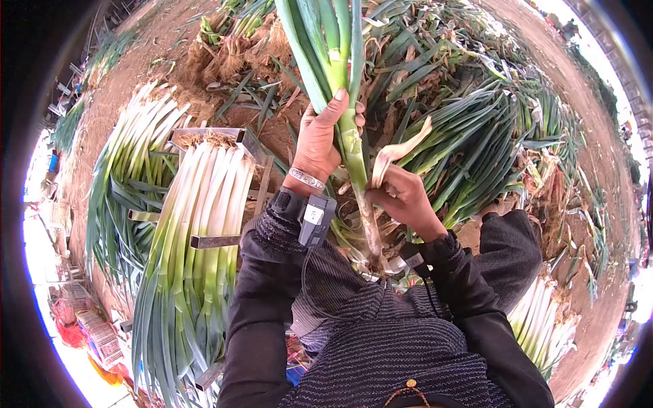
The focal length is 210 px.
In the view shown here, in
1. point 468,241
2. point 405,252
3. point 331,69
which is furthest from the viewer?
point 468,241

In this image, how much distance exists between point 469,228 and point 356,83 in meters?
0.762

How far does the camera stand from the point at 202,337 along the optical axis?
387 mm

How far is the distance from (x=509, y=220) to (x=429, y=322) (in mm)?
512

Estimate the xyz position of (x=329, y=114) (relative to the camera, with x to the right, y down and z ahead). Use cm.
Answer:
(-2.2, -12.6, 25.5)

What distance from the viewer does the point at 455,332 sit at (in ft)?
0.799

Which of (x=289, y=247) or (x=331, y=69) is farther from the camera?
(x=289, y=247)

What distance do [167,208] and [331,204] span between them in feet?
1.756

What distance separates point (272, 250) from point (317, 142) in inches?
6.37

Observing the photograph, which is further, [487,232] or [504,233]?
[487,232]

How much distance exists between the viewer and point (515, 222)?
502mm

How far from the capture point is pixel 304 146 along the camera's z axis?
0.907ft

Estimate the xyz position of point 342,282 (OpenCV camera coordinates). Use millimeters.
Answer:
(-7, 142, 396)

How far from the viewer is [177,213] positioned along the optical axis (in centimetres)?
42.9

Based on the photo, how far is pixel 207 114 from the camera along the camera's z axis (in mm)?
717

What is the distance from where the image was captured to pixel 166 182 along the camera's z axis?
2.267ft

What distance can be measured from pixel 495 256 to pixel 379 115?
0.670 m

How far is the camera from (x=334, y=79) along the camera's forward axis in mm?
249

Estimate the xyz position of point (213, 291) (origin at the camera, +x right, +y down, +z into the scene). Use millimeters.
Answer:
(-337, 206, 429)

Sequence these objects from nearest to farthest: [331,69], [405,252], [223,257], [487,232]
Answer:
[331,69]
[405,252]
[223,257]
[487,232]

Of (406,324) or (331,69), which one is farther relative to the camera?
(406,324)

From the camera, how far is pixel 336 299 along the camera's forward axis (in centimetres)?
38.0

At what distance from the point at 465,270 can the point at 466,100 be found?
74.0cm
